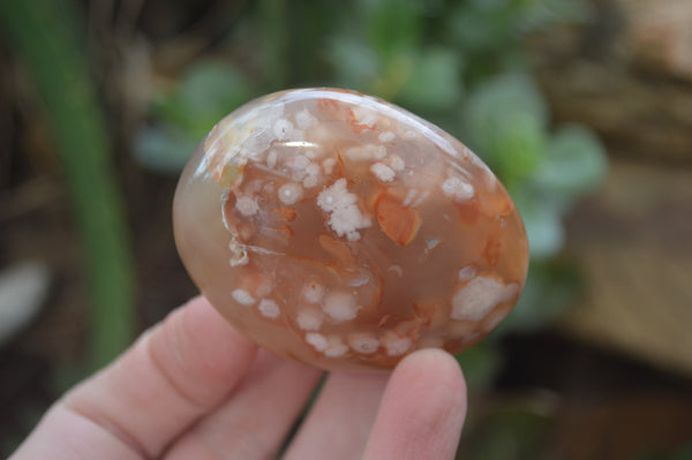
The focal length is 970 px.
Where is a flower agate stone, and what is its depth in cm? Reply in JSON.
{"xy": [347, 231], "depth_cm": 16.8}
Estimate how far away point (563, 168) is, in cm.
23.7
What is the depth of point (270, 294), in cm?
17.3
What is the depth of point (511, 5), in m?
0.250
